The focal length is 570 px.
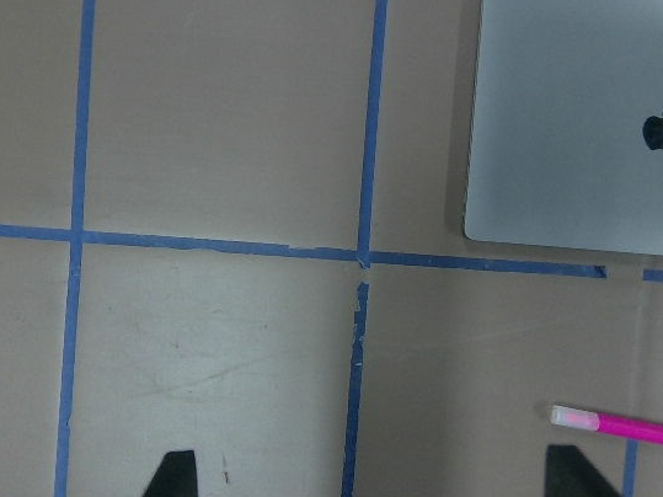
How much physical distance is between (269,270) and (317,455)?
6.40 inches

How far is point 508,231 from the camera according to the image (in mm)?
474

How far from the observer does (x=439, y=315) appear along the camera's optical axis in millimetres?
480

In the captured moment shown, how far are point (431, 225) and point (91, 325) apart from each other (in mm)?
295

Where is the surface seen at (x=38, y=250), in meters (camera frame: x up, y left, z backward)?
(-0.002, 0.243, -0.468)

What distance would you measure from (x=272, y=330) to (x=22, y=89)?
0.285 metres

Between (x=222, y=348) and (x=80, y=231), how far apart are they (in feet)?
0.498

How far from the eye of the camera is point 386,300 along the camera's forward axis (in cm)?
47.8

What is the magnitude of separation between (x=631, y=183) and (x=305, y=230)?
274 mm

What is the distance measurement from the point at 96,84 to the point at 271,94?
0.471 ft

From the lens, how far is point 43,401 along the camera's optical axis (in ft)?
1.548

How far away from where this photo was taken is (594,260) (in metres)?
0.483

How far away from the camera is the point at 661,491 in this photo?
1.612ft

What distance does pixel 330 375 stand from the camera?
47.8 centimetres

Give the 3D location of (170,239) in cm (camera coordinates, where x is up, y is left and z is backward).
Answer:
(0.8, 13.4, -47.1)

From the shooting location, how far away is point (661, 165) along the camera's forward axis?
18.77 inches

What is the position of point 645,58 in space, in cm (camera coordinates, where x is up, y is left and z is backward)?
(15.8, -26.0, -47.4)

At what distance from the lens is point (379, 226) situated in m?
0.476
